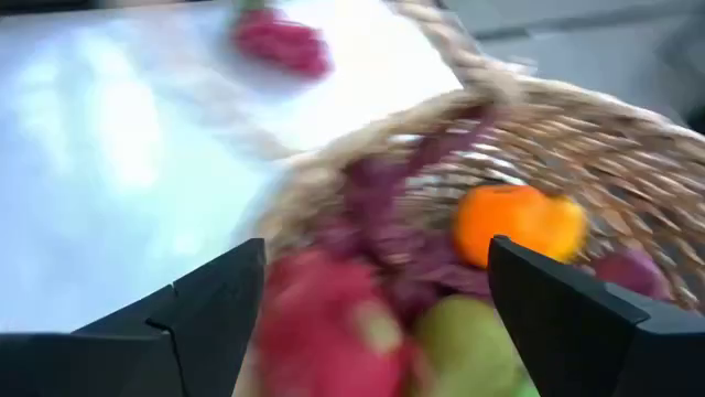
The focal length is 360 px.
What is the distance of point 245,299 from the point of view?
0.293 feet

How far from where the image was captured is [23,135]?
336mm

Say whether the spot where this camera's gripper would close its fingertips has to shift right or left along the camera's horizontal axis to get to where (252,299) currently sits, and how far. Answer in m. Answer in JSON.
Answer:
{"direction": "left", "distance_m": 0.036}

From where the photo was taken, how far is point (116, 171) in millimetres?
339

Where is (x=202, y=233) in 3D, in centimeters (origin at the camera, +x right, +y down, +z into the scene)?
(-13.7, 3.5, 33.1)

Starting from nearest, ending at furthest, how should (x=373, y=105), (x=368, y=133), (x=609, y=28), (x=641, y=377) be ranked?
(x=641, y=377) → (x=368, y=133) → (x=373, y=105) → (x=609, y=28)

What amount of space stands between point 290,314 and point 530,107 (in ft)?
0.561

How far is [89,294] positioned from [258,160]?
0.616 ft

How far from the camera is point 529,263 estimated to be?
90 mm

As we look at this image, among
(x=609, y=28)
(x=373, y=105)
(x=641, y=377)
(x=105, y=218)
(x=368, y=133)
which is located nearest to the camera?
(x=641, y=377)

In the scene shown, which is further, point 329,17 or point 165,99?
point 329,17

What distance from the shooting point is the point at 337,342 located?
18.0 cm

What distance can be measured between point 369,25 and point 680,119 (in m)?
2.420

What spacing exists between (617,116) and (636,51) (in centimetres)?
284.8

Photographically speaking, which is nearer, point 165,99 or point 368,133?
point 368,133

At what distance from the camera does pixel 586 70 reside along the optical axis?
2.074m

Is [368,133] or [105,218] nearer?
[368,133]

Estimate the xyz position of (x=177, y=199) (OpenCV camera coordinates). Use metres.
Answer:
(-0.165, 0.003, 0.341)

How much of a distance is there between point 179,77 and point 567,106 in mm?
387

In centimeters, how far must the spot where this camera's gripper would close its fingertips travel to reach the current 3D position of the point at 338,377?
9.5

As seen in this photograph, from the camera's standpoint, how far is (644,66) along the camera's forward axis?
222.2 cm

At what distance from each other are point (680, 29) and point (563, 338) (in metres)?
3.570

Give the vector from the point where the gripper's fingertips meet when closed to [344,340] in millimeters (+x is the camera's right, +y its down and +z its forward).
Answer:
(-14, 55, 72)

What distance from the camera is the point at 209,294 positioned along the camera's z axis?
0.071 metres

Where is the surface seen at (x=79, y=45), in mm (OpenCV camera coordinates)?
(-301, -167, 394)

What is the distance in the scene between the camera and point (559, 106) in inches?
7.33

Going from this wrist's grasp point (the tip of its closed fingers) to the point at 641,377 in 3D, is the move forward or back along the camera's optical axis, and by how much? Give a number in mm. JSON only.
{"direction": "back", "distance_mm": 48}
